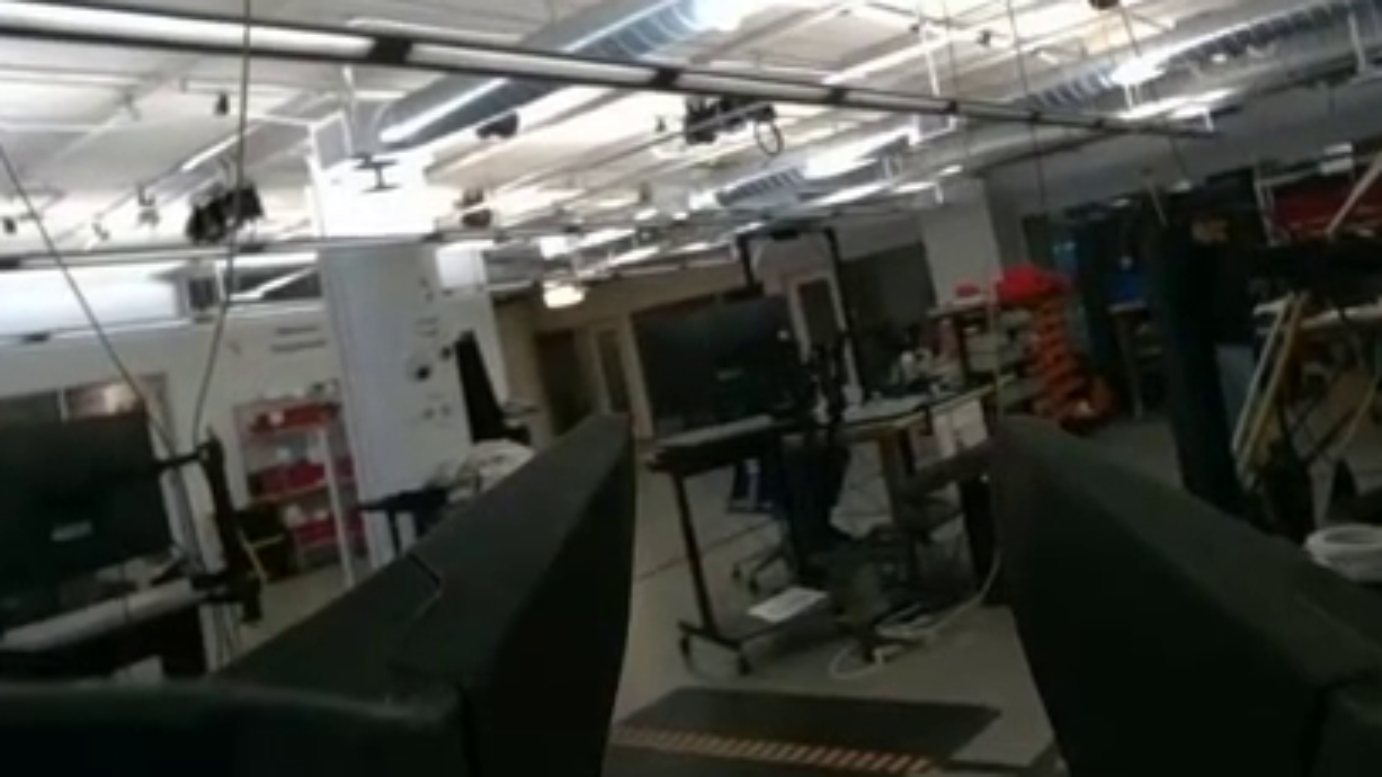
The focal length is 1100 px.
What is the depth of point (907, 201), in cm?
545.2
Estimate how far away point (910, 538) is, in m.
4.541
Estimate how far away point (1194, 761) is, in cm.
7.0
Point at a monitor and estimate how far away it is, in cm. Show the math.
Location: (38, 494)
Edge pixels: (26, 426), (56, 585)
Size in the image = sqrt((56 - 26)^2 + (585 - 426)^2) = 162 px
Physical size ≈ 41.2 cm
Distance = focal length * physical size / size in the image = 1100 * 41.2 / 162 = 279.8 cm
